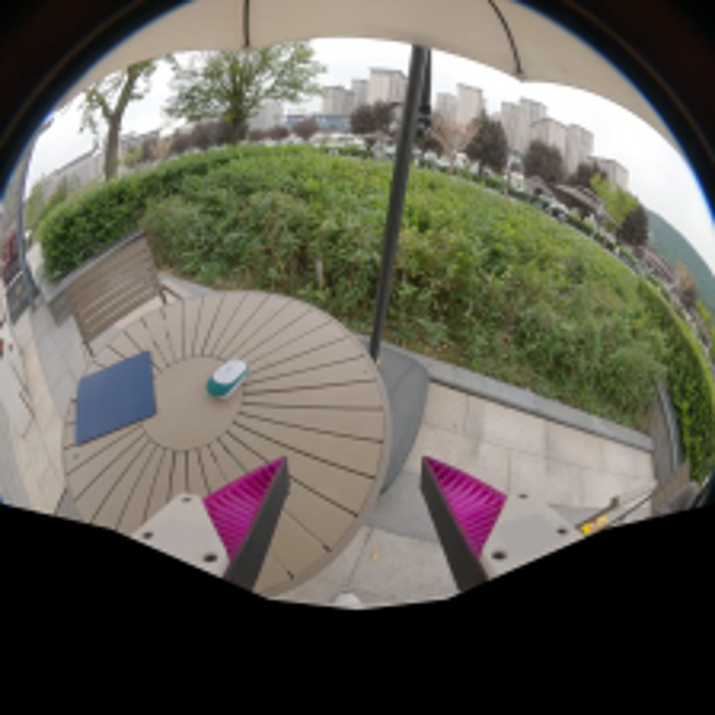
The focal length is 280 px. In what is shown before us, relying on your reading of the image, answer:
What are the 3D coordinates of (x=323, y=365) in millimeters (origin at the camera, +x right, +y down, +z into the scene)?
(-70, 19, 581)

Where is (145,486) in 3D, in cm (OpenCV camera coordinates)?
(-36.1, 22.2, 32.4)

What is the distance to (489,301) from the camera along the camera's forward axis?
1.506 metres

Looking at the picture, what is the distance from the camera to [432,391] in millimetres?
1619

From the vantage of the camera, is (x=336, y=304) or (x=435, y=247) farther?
(x=336, y=304)

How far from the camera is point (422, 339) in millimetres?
1730

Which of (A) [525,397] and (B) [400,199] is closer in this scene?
(B) [400,199]

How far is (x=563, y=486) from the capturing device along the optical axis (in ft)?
3.728

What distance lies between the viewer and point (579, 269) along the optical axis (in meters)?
1.167

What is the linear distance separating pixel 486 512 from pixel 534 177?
166.3 centimetres

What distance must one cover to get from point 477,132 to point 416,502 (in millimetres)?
1893

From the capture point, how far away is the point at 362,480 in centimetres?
40.9

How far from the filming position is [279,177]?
5.947ft

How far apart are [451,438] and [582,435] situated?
3.607 feet

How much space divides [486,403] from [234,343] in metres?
1.497

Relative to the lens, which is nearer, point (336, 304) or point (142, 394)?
point (142, 394)

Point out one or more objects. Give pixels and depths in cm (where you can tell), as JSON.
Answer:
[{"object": "round table", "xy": [304, 400], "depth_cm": 51.1}, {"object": "mat", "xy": [116, 397]}, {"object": "mouse", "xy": [228, 378], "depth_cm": 49.1}]

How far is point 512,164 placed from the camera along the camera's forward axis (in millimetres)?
1044
